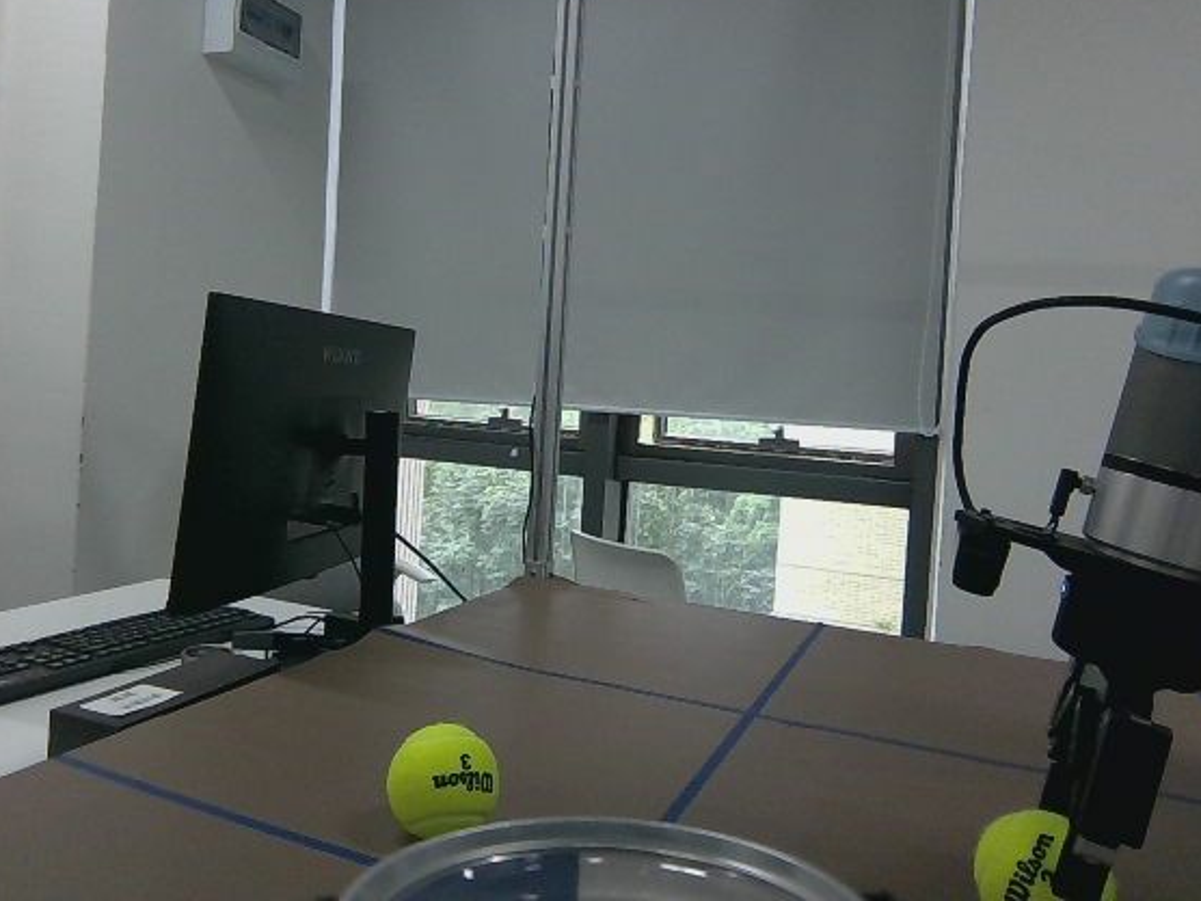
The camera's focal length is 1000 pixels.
Find the distance between the yellow-green tennis ball at pixel (446, 776) and the camera.
a) 142.5cm
b) 91.9cm
c) 59.3cm

c

What's the minimum gripper opening that fits around the yellow-green tennis ball at pixel (446, 776)?
a) 12.6cm
b) 6.7cm

b

